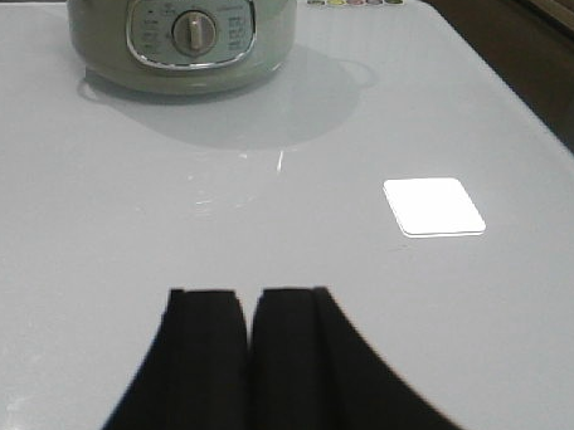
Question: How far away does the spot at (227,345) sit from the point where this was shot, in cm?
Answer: Looks like 10.3 centimetres.

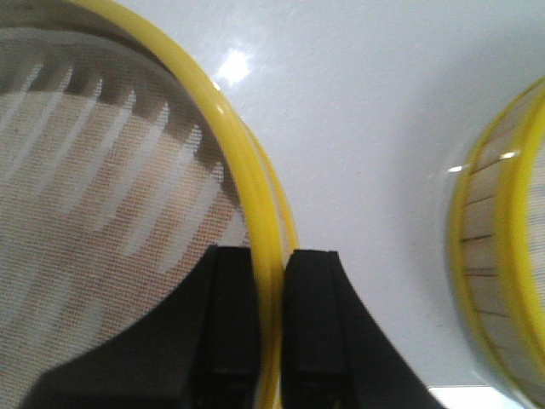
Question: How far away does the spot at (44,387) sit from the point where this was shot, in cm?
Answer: Looks like 6.2 centimetres.

